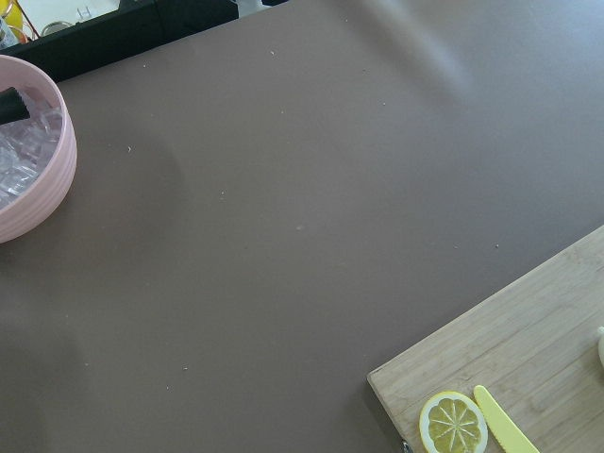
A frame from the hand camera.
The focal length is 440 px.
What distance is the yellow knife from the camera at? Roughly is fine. 0.37 meters.
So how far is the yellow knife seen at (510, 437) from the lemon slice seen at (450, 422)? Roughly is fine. 0.05 meters.
